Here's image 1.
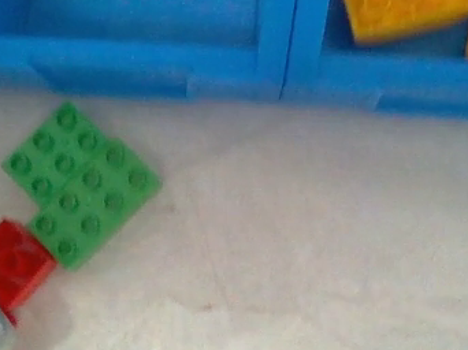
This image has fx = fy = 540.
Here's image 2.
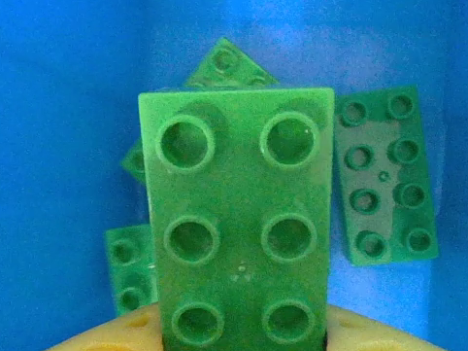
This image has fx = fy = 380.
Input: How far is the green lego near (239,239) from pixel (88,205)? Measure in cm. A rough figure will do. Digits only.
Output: 7
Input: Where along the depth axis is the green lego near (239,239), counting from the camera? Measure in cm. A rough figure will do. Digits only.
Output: 7
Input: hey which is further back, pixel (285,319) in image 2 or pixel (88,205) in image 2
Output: pixel (88,205) in image 2
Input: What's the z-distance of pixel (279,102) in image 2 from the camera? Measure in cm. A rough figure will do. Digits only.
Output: 6
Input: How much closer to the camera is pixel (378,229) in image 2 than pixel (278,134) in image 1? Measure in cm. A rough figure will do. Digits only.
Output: 15
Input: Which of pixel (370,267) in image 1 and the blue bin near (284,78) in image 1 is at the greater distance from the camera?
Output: pixel (370,267) in image 1
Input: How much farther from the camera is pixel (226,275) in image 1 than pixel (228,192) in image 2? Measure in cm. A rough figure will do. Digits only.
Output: 21
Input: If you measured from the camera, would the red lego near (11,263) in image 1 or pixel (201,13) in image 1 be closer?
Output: red lego near (11,263) in image 1
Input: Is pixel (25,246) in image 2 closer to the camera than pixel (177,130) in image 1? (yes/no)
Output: Yes
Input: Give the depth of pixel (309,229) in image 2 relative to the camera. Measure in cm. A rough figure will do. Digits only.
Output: 6
